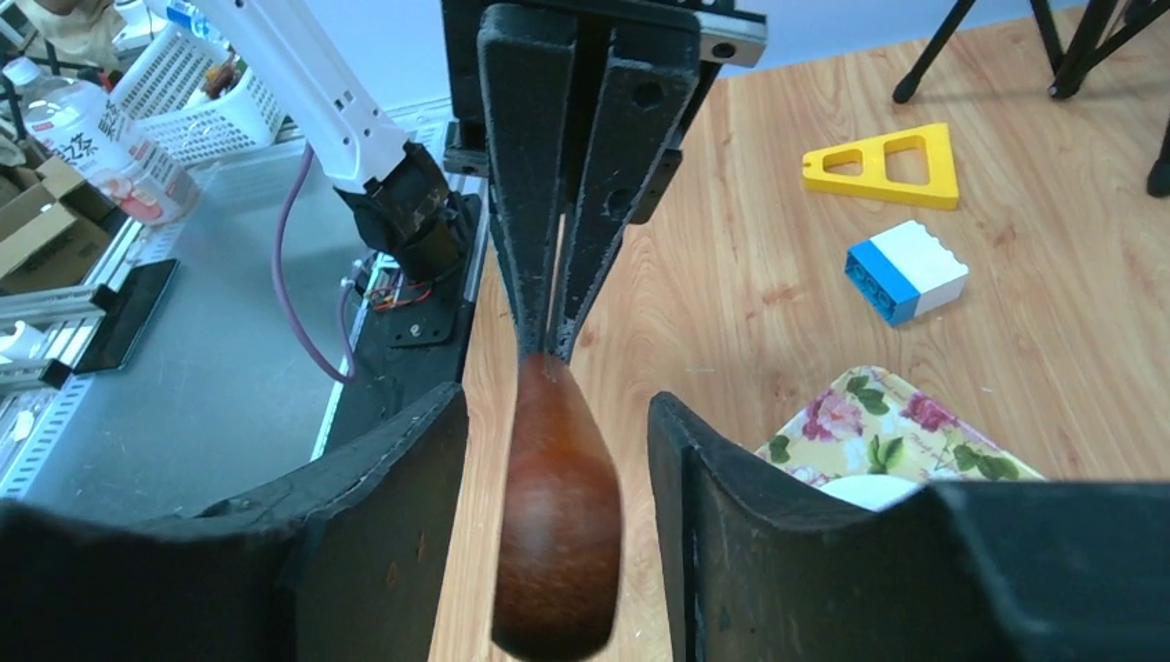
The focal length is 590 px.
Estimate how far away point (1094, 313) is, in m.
0.42
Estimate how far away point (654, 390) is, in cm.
48.0
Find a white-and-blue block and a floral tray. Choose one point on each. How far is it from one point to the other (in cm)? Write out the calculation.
White-and-blue block: at (908, 275), depth ≈ 44.2 cm
Floral tray: at (875, 428), depth ≈ 41.4 cm
Offset in the image plane ≈ 11.7 cm
Depth offset = 44.2 − 41.4 = 2.8 cm
Total distance = √(offset in the image plane² + depth offset²) = √(11.7² + 2.8²) = 12.0 cm
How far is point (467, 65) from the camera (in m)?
0.15
